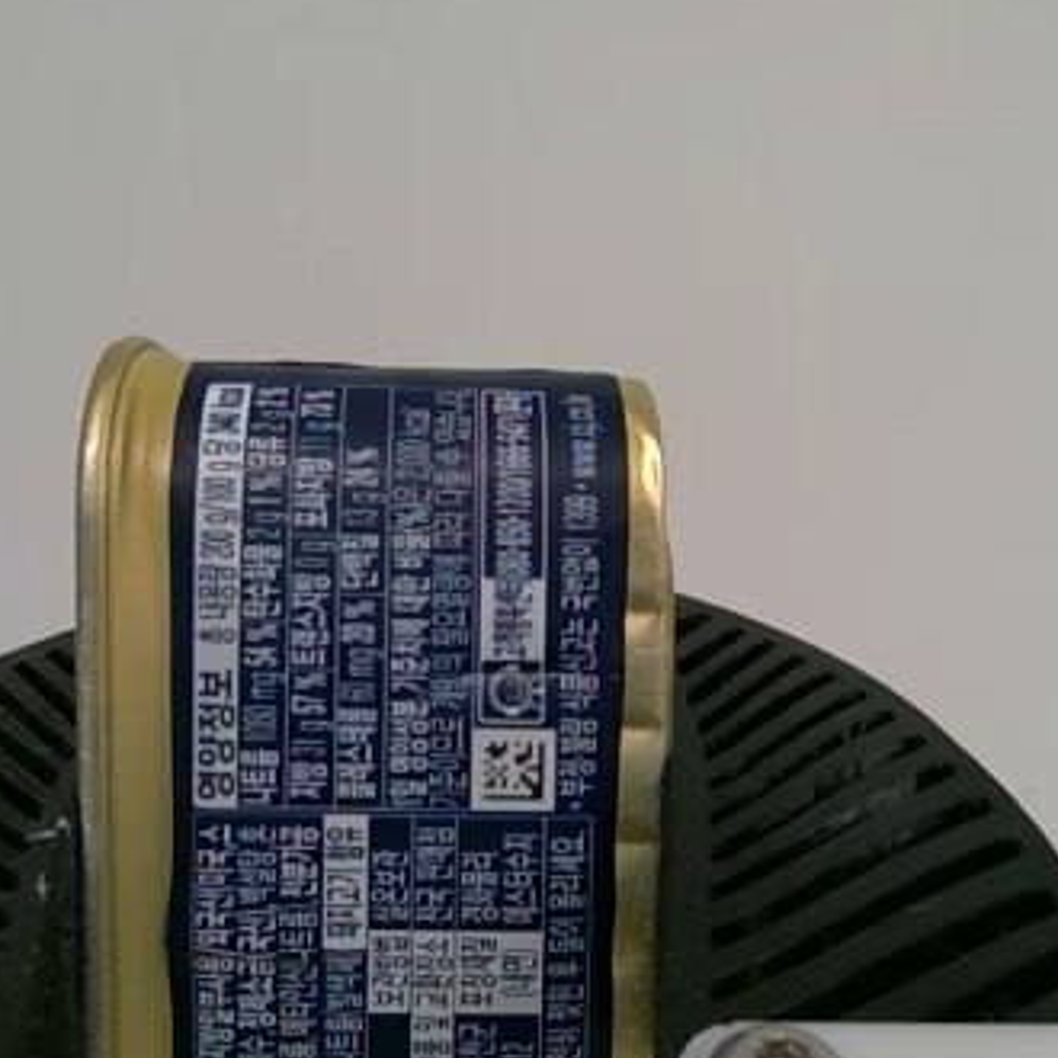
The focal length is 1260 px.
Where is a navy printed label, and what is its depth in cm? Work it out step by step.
Location: (399, 540)
Edge pixels: (178, 853), (611, 857)
Size in pixels = √((611 − 178)² + (857 − 853)²) = 433 px
Actual size ≈ 3.5 cm
Distance = focal length × actual size ÷ size in pixels = 1260 × 3.5 ÷ 433 = 10.2 cm
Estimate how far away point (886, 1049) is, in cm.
6.9
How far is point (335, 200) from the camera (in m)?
0.39
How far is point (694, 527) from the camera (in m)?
0.43
